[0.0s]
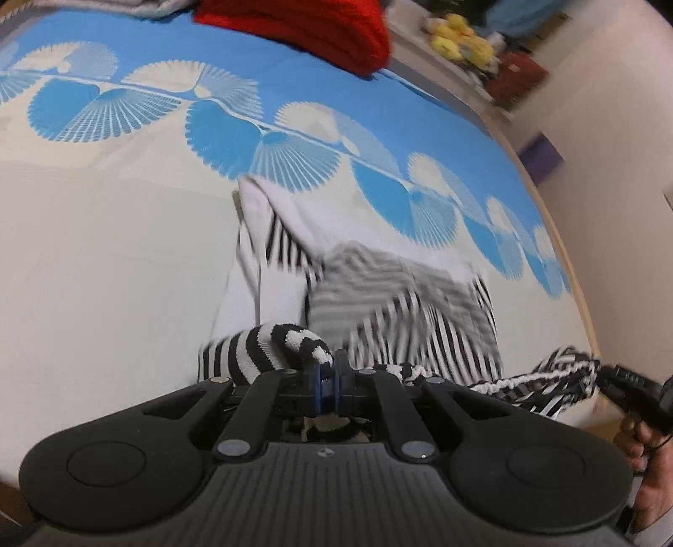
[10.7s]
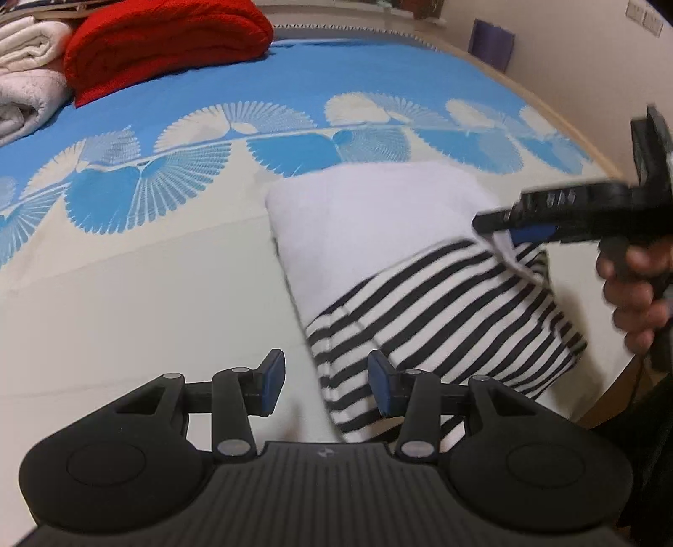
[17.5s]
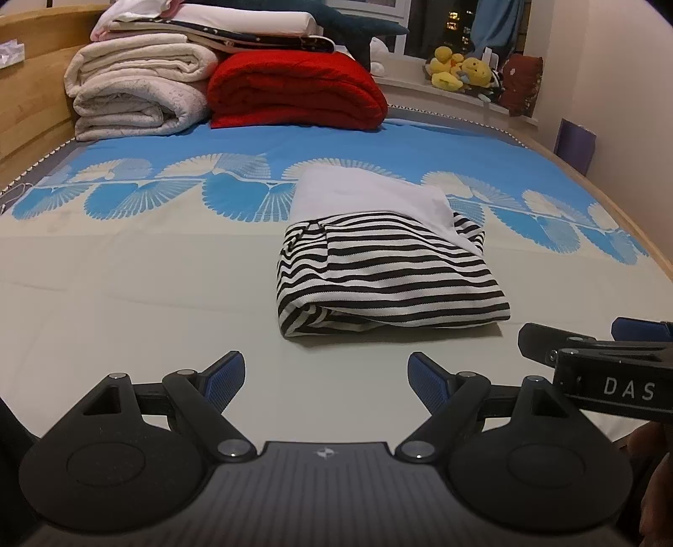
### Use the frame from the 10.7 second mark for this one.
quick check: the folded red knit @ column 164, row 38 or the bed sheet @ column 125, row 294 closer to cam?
The bed sheet.

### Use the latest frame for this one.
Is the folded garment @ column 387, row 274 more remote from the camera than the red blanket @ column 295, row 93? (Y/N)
N.

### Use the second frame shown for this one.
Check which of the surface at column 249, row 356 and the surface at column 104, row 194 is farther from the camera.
The surface at column 104, row 194.

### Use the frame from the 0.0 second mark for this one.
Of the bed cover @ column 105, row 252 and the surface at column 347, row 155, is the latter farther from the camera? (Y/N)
Y.

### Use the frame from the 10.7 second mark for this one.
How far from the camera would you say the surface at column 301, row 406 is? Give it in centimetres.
About 23.4 centimetres.

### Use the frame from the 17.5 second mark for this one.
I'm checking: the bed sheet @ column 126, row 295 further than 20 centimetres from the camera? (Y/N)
Y.

